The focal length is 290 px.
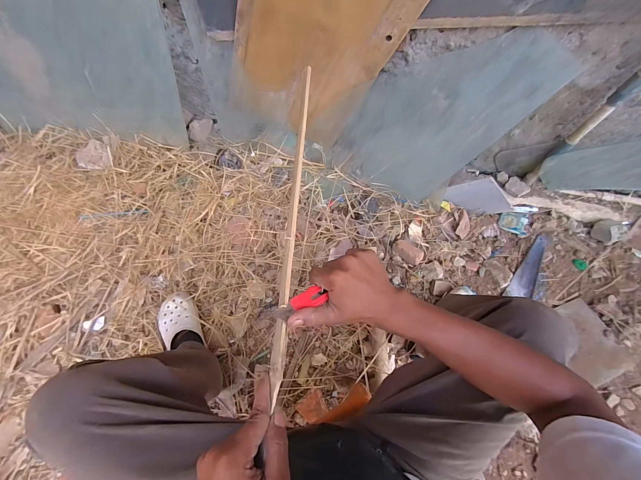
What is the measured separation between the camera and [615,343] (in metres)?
0.855

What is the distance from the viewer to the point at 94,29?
32.02 inches

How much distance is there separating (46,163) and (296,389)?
1.090m

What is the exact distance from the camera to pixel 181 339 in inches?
30.32

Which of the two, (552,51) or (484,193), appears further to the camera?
(484,193)

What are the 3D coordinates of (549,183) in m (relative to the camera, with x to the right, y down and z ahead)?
(0.798, -0.196, 1.011)

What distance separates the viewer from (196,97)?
1.075 metres

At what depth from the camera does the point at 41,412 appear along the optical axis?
0.336 m

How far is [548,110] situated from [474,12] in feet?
1.210

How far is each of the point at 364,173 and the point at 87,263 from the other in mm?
920

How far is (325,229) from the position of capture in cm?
95.6

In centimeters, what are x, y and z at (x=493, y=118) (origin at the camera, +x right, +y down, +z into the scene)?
(46.3, -32.6, 77.7)

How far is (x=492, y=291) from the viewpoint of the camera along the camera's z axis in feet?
2.985

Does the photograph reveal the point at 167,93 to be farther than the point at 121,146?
No

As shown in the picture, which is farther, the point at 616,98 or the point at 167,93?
the point at 167,93

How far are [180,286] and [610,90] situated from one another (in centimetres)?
125.1

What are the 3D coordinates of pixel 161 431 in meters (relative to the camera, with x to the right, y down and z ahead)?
(-0.222, 0.268, 0.406)

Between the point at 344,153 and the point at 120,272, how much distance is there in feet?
2.656

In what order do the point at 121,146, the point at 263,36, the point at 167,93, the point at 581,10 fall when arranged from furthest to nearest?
the point at 121,146, the point at 167,93, the point at 263,36, the point at 581,10

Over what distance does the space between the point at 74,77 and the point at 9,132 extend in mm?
419

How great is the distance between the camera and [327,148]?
1.022 meters

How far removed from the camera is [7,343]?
2.512ft

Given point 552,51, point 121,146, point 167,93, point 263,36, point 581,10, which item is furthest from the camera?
point 121,146
